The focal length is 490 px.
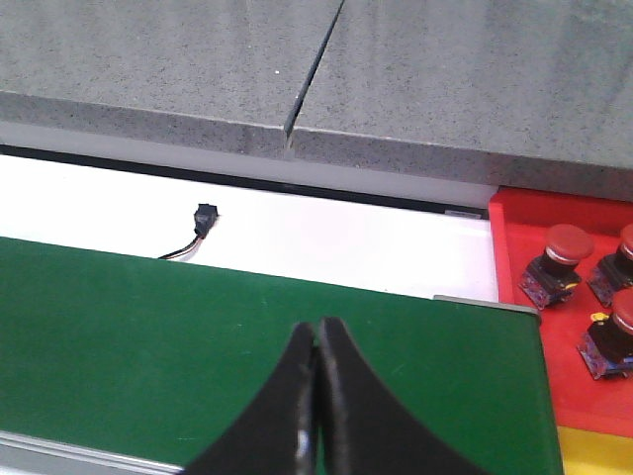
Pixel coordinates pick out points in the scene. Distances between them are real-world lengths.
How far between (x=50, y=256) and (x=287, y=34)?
1.335 ft

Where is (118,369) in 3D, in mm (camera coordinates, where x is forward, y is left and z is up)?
(327, 130, -95)

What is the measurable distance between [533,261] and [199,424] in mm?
312

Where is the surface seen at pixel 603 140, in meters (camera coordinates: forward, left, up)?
(0.476, -0.281, 0.084)

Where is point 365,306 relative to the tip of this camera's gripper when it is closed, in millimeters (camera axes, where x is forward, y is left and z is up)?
(248, -36, -28)

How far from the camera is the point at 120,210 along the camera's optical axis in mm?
536

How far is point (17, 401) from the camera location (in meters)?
0.311

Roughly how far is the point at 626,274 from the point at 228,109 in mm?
401

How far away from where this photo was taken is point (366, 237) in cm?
51.0

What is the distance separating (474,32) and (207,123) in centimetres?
38.8

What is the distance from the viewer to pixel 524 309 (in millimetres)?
363

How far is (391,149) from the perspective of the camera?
48.1 centimetres

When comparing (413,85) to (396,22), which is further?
(396,22)

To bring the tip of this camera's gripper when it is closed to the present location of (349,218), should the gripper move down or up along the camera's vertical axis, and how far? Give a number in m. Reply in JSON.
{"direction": "up", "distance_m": 0.041}

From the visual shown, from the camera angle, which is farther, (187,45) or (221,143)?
(187,45)

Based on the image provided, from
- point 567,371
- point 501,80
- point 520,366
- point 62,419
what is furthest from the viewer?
point 501,80

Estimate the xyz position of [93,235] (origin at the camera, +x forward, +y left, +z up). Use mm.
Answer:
(510, 229, -9)

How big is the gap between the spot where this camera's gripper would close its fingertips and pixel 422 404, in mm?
224

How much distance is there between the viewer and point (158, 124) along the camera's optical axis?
512mm

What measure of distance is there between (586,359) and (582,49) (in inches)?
16.13

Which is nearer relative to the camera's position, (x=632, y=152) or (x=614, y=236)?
(x=632, y=152)

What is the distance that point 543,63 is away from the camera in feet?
1.933

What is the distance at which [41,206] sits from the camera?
0.539 m

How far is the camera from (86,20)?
0.656m

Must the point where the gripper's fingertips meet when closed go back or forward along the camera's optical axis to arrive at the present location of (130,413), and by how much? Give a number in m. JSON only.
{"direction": "forward", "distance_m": 0.190}

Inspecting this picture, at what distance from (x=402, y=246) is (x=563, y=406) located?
7.76 inches

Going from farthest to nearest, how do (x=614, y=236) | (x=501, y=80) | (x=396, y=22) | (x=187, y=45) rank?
1. (x=396, y=22)
2. (x=187, y=45)
3. (x=501, y=80)
4. (x=614, y=236)
